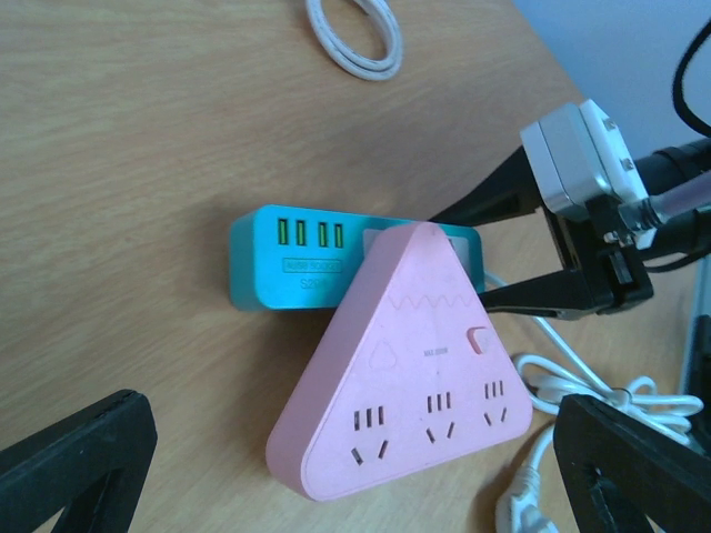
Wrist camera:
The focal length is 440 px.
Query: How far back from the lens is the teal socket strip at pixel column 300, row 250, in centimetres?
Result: 20.5 cm
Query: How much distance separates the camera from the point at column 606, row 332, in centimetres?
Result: 40.6 cm
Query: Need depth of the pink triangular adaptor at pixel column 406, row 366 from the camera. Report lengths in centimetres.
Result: 19.0 cm
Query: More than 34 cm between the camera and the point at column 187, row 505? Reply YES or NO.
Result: NO
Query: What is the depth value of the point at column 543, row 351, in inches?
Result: 13.5 in
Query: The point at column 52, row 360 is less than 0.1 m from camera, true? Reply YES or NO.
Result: NO
